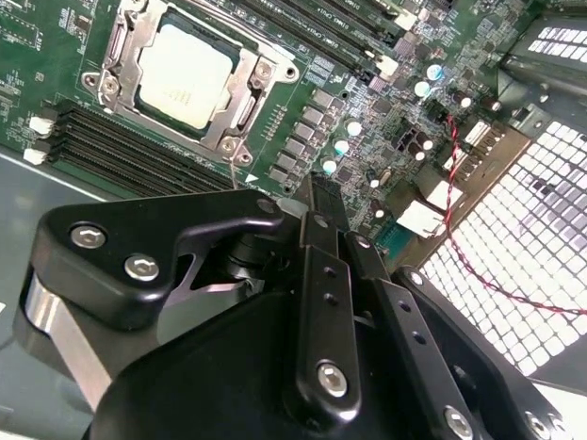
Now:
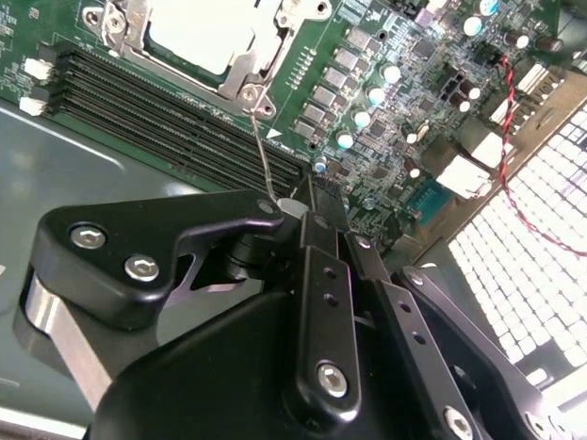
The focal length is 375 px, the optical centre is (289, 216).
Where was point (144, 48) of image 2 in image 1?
[135, 106]
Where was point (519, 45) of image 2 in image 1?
[463, 105]
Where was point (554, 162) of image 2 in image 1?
[495, 208]
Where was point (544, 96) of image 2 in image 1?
[488, 148]
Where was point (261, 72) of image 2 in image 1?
[238, 126]
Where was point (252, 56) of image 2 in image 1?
[230, 113]
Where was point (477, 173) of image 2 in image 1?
[432, 215]
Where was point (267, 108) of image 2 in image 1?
[244, 156]
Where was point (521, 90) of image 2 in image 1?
[468, 143]
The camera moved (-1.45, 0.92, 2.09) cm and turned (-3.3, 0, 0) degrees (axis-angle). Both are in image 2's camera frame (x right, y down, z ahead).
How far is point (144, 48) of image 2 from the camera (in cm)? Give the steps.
Same point in image 1: (135, 106)
Lens distortion: small
Without the rotation = (135, 106) rotated by (3.3, 0, 0) degrees = (132, 82)
Parallax in y = 82 - 48 = 34 px
Pixels from centre = 82 - 216 = -134 px
Depth = (focal length * move down - pixels from centre * move ahead) / parallax = (375 * 0.92 - (-134) * 2.09) / 34 = (345 - (-280.06)) / 34 = 625.06 / 34 = 18.4 cm
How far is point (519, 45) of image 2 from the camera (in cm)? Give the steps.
Same point in image 1: (463, 105)
Lens distortion: small
Without the rotation = (463, 105) rotated by (3.3, 0, 0) degrees = (466, 81)
Parallax in x = 466 - 519 = -53 px
Pixels from centre = 466 - 289 = 177 px
Depth = (focal length * move right - pixels from centre * move ahead) / parallax = (375 * (-1.45) - 177 * 2.09) / (-53) = (-543.75 - 369.93) / (-53) = -913.68 / (-53) = 17.2 cm
